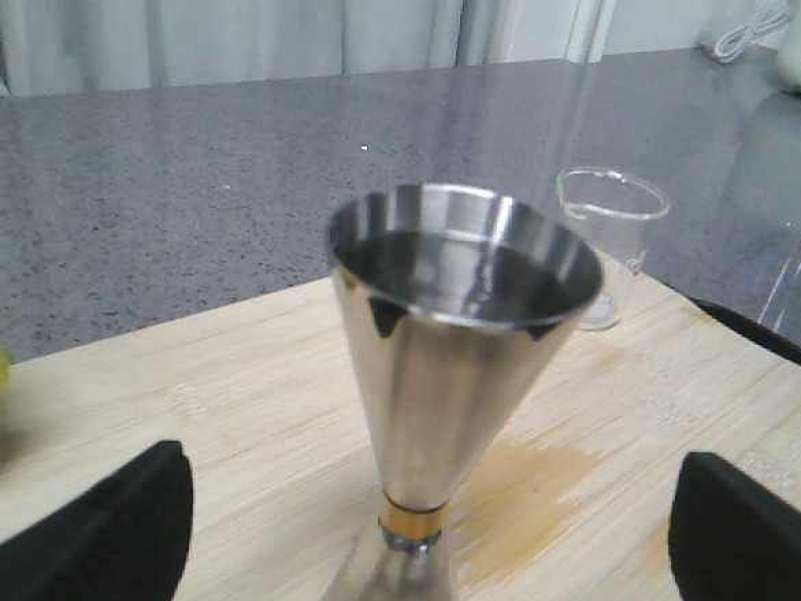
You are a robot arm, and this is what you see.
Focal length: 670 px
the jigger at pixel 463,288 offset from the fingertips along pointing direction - 1.1 inches
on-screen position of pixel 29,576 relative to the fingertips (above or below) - below
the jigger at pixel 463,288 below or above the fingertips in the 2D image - above
